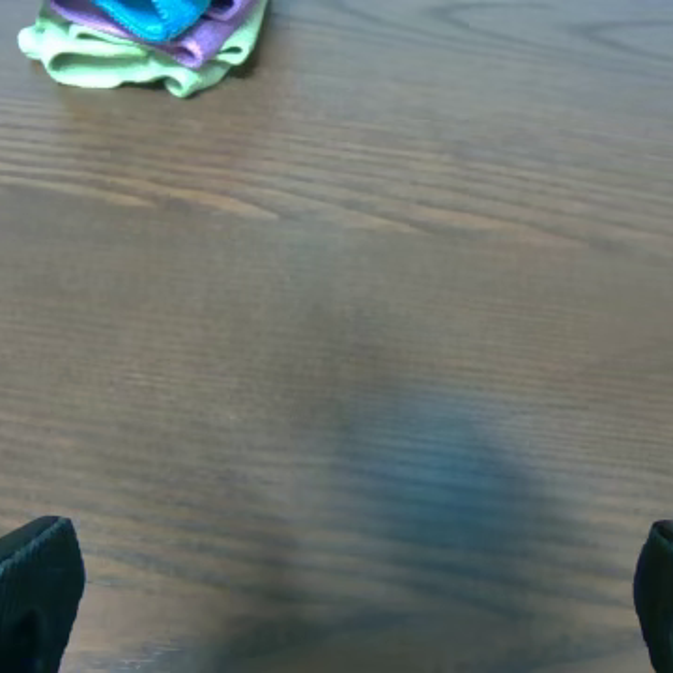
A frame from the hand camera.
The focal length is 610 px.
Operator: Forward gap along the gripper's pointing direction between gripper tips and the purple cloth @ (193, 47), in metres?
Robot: 0.301 metres
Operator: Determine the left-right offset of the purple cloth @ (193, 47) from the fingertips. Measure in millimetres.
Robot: left by 89 millimetres
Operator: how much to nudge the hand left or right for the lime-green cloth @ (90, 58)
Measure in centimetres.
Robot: left by 15.2 centimetres
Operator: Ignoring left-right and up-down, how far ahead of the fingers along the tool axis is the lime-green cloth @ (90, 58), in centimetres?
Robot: 31.2 centimetres
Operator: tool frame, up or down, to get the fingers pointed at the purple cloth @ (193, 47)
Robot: up
